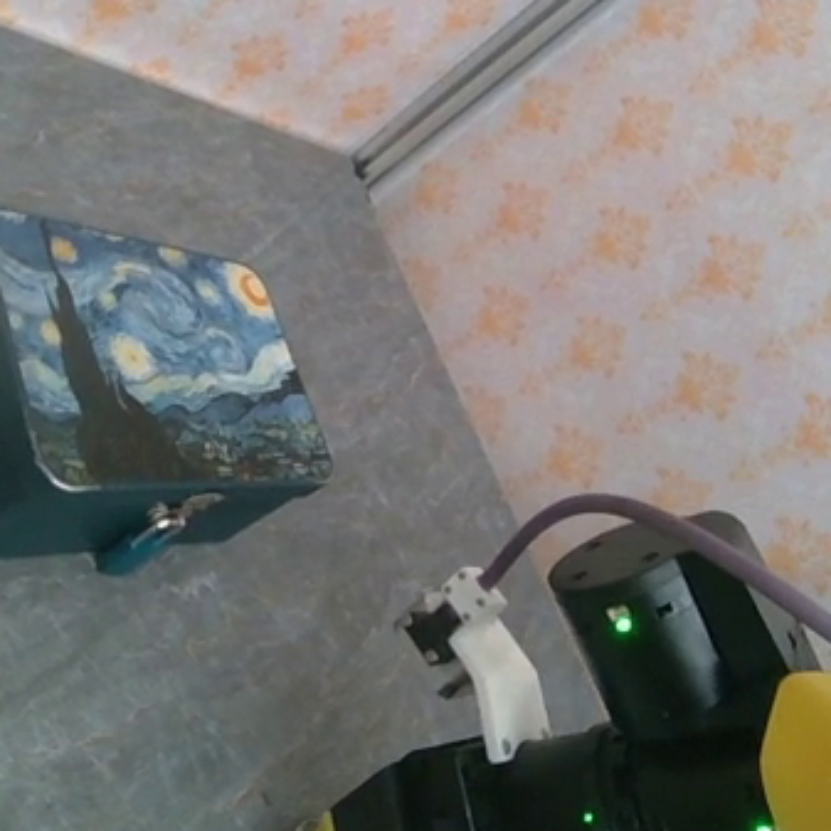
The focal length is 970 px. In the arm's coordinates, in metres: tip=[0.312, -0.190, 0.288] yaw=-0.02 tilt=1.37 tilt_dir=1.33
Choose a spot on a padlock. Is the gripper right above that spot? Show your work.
Padlock: pixel (139, 543)
Going straight down, the gripper lands: left of the image
Offset right in the image ~ 0.131 m
Offset up in the image ~ 0.211 m
Image right, in the arm's axes = (cos(yaw), sin(yaw)) = (cos(-0.02), sin(-0.02)) = (1.000, -0.020)
Image up, in the arm's axes = (-sin(yaw), cos(yaw)) = (0.020, 1.000)
Move = offset right * image right + offset up * image up = 0.131 * (1.000, -0.020) + 0.211 * (0.020, 1.000) = (0.135, 0.208) m
New position = tip + move = (0.312, -0.190) + (0.135, 0.208) = (0.447, 0.018) m
Distance to move = sqrt(0.135**2 + 0.208**2) = 0.248 m
Lined up (within 0.02 m)? 0.248 >= 0.02, so no
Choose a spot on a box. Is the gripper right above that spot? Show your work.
Box: pixel (139, 383)
Going straight down, the gripper lands: left of the image
Offset right in the image ~ 0.086 m
Offset up in the image ~ 0.246 m
Image right, in the arm's axes = (cos(yaw), sin(yaw)) = (cos(-0.02), sin(-0.02)) = (1.000, -0.020)
Image up, in the arm's axes = (-sin(yaw), cos(yaw)) = (0.020, 1.000)
Move = offset right * image right + offset up * image up = 0.086 * (1.000, -0.020) + 0.246 * (0.020, 1.000) = (0.091, 0.244) m
New position = tip + move = (0.312, -0.190) + (0.091, 0.244) = (0.403, 0.054) m
Distance to move = sqrt(0.091**2 + 0.244**2) = 0.260 m
Lined up (within 0.02 m)? 0.260 >= 0.02, so no
